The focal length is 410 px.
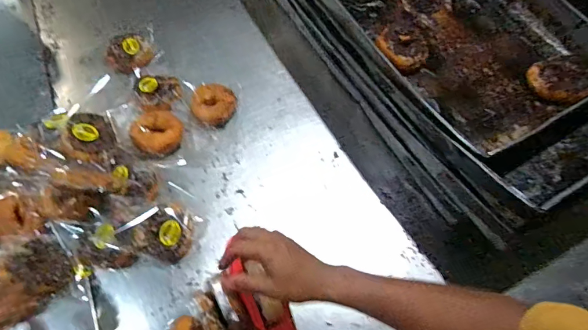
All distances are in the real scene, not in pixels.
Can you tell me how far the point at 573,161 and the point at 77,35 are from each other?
103.3 centimetres

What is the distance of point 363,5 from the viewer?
0.789 m

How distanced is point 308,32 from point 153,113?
37.7cm

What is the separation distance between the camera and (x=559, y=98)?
0.707 meters

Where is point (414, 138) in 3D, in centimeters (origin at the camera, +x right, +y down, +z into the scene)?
(20.8, -4.7, 70.5)

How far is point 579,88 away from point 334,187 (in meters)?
0.459

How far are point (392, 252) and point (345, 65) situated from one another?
14.64 inches

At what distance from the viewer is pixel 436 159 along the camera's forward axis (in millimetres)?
677

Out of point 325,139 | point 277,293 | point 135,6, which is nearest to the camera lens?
point 277,293

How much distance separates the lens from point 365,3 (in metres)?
0.790

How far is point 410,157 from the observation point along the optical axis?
75.2cm

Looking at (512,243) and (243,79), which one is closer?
(512,243)

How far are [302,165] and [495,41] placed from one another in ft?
1.451

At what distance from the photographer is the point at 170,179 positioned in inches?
29.70

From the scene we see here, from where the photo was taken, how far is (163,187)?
74.3cm

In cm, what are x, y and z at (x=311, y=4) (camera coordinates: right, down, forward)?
(3.5, -32.5, 82.9)

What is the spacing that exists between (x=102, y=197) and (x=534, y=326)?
0.645 meters

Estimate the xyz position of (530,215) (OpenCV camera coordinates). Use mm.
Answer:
(328, 69, 565)

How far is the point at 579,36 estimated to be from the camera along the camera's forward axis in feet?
2.421

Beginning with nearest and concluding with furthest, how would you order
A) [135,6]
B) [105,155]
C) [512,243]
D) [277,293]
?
[277,293], [512,243], [105,155], [135,6]

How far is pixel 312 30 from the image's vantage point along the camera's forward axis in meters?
0.876

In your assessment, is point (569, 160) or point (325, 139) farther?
point (325, 139)

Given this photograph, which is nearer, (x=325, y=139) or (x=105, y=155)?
(x=105, y=155)
